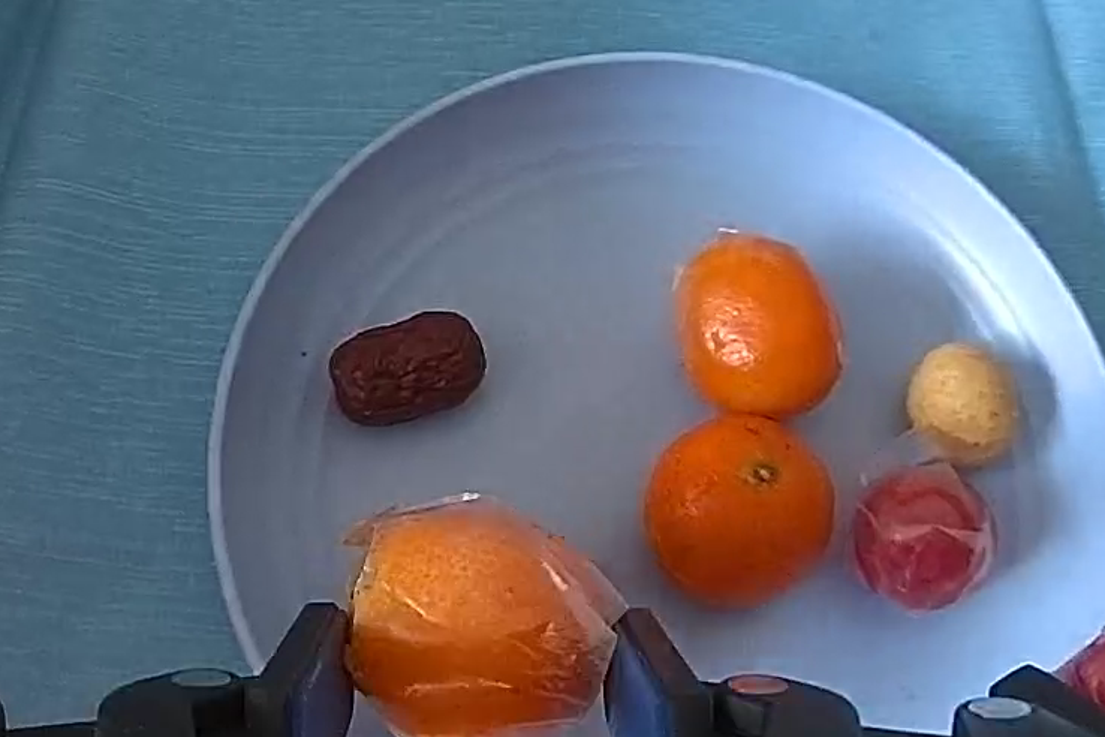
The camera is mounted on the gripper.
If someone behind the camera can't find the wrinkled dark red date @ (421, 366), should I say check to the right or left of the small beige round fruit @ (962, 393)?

left

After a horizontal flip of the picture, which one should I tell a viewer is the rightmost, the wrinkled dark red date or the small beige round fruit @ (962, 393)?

the wrinkled dark red date

